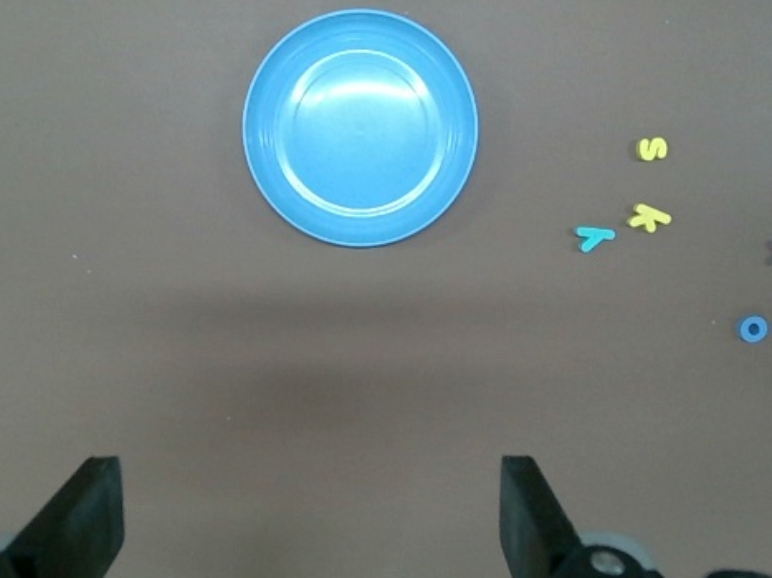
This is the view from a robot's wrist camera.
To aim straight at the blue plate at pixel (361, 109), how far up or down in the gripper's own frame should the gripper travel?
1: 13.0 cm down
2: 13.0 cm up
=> 2: 13.0 cm up
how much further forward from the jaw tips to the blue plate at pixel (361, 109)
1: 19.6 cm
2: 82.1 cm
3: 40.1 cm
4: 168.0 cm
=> 3: 40.1 cm
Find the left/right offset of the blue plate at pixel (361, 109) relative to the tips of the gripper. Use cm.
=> 1.6 cm to the right
